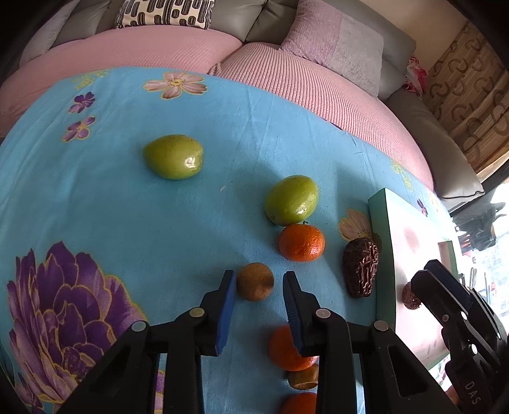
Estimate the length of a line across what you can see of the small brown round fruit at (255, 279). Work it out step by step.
True size ≈ 2.6 cm
Opposite edges: (255, 262), (255, 301)
Apparent size = 301 - 262 = 39 px
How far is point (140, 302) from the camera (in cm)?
10.2
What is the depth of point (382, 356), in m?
0.048
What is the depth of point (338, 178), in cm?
22.0
